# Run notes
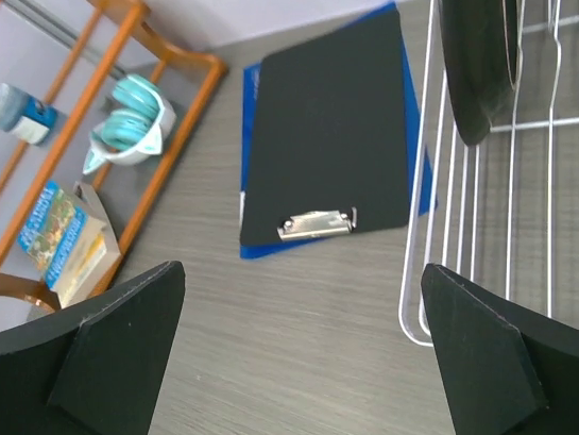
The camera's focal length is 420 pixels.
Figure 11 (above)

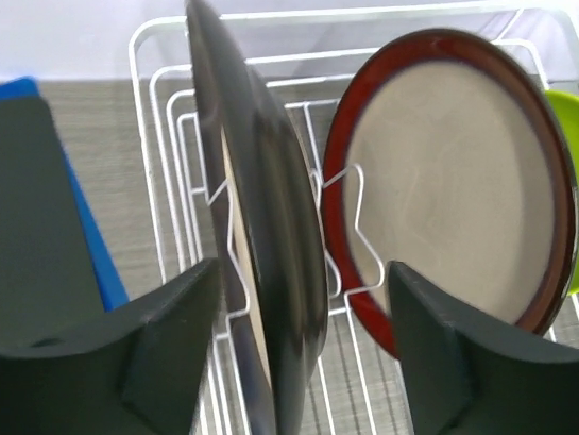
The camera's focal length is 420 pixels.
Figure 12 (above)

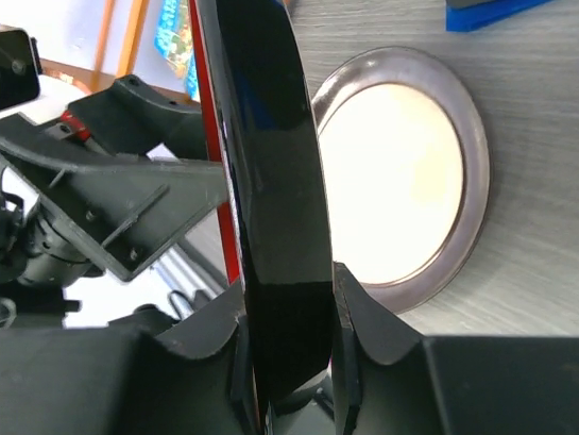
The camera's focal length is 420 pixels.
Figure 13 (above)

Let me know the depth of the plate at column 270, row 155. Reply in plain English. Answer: About 9.0 centimetres.
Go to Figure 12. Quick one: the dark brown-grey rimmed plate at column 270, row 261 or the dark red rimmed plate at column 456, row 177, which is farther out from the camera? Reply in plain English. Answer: The dark red rimmed plate is farther.
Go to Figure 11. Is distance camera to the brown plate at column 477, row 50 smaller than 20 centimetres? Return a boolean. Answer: False
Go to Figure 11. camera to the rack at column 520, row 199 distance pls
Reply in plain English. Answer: It's 37.5 centimetres away.
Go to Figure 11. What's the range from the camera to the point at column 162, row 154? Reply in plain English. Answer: Its depth is about 71.2 centimetres.
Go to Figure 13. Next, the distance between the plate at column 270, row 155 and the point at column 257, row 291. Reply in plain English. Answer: Around 3.0 centimetres, point to point.
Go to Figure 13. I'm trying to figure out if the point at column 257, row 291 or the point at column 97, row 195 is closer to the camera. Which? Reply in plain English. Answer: Going with the point at column 257, row 291.
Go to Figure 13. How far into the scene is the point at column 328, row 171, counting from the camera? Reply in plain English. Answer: The camera is 42.7 centimetres from the point at column 328, row 171.
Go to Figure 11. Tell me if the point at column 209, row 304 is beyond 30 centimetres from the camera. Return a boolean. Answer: True
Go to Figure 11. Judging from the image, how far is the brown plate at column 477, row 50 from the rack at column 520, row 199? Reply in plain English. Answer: I'd say 17.3 centimetres.
